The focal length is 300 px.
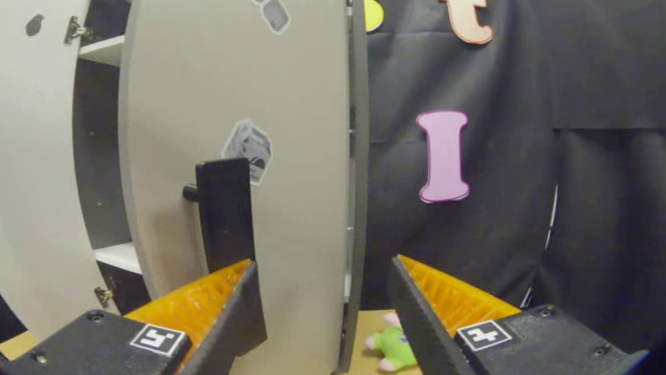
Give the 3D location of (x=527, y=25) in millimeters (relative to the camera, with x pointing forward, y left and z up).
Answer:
(709, -727, 618)

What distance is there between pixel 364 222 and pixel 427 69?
705mm

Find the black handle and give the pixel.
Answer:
(224, 207)

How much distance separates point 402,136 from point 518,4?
29.87 inches

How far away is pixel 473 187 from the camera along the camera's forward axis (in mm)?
884

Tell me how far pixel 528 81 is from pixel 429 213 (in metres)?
0.629

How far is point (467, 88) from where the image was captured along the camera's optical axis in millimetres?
811

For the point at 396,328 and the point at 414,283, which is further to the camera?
the point at 396,328

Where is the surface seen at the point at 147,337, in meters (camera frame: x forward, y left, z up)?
(0.067, 0.057, -0.058)

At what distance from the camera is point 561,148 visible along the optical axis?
2.522 ft

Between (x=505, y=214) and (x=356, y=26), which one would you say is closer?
(x=356, y=26)

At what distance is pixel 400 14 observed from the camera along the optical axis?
78.6cm

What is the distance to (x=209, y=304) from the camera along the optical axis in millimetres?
106

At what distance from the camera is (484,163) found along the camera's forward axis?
862 mm

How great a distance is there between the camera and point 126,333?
0.065 metres

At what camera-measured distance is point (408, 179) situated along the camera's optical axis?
905mm

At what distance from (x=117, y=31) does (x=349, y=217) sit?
62.1 cm

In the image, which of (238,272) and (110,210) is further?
(110,210)
